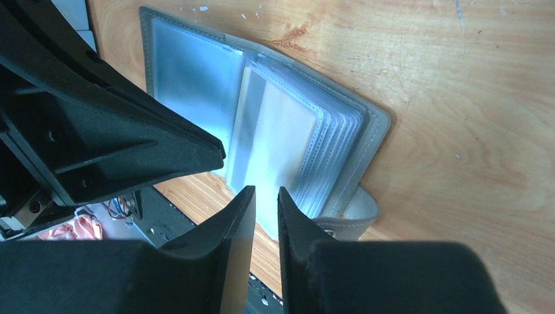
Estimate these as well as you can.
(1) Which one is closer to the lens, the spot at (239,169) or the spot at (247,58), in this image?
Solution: spot at (247,58)
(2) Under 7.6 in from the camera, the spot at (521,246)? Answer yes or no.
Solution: yes
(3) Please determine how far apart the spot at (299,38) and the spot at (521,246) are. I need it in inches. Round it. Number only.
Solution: 5
